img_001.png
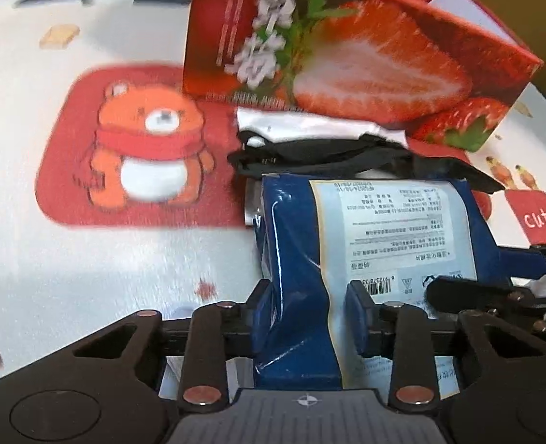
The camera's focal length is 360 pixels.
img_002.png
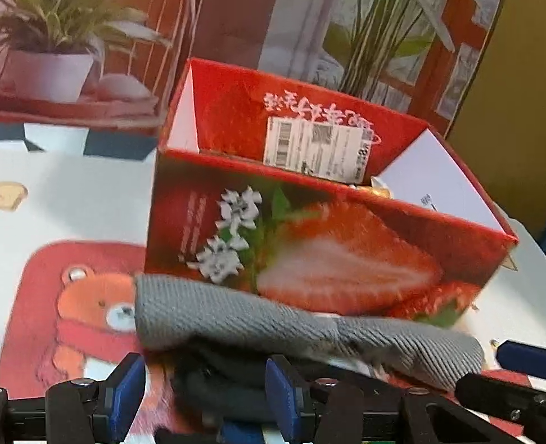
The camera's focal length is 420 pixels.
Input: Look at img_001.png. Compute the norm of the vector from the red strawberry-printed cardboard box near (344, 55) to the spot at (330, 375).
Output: About 22.2cm.
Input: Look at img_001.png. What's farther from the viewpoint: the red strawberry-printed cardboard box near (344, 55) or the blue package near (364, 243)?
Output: The red strawberry-printed cardboard box.
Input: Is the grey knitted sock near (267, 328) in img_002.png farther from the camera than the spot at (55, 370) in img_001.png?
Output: Yes.
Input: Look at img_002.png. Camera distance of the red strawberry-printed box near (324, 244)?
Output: About 30.8cm.
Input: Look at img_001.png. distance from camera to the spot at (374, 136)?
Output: About 25.8cm.
